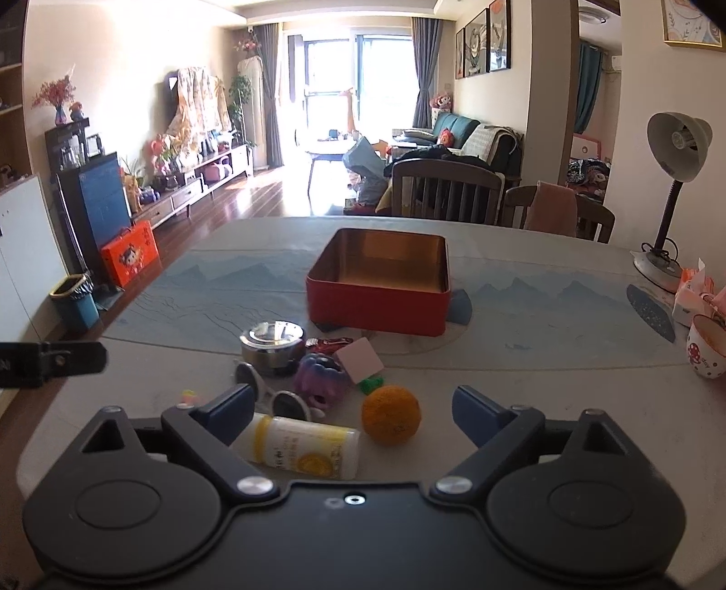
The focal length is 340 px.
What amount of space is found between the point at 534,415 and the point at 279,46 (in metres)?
5.283

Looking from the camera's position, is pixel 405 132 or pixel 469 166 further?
pixel 405 132

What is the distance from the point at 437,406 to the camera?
32.4 centimetres

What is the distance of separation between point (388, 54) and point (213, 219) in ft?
11.144

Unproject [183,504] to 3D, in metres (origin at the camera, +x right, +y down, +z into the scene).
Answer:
(-0.031, 0.034, 0.047)

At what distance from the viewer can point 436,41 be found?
3.411 m

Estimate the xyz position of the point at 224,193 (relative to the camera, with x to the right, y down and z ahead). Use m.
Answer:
(-1.605, -1.430, 3.721)

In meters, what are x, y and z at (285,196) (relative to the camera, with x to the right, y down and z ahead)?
(-0.775, -1.233, 3.465)

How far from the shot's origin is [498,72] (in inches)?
80.22

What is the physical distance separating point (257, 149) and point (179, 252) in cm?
267.1

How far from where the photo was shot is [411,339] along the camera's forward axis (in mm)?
410

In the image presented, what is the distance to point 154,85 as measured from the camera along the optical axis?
7.524ft

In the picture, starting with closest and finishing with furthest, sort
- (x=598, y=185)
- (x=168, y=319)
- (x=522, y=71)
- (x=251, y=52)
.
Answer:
1. (x=168, y=319)
2. (x=522, y=71)
3. (x=598, y=185)
4. (x=251, y=52)

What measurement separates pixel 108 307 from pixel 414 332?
83.10 inches

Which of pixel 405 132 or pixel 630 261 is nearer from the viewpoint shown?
pixel 630 261

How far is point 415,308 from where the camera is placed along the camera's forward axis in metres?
0.394

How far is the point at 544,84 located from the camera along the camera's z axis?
1.507 metres

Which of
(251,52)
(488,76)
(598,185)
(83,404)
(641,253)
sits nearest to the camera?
(83,404)

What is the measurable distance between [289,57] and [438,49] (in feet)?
7.089

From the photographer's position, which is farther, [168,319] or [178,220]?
[178,220]

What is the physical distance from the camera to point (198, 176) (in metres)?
3.109

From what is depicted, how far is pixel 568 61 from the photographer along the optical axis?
135.9 centimetres

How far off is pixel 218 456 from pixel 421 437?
262 millimetres
